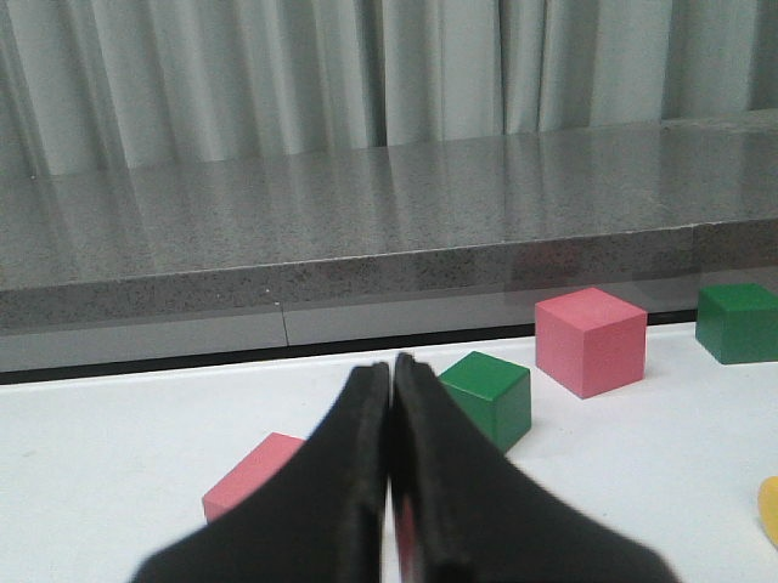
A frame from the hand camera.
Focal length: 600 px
- How far forward along the gripper's axis does the green cube at column 488, row 385 sit relative to the gripper's fingertips? Tell me briefly.
- Around 24.9 cm forward.
- Estimate the left/right move needed to align the gripper with the green cube at column 488, row 385. Reply in plain English.
- Roughly 6.9 cm right for the green cube at column 488, row 385.
- How far from the camera would you say the pink cube at column 590, row 333 is? Tell me briefly.
- 44.4 cm from the camera.
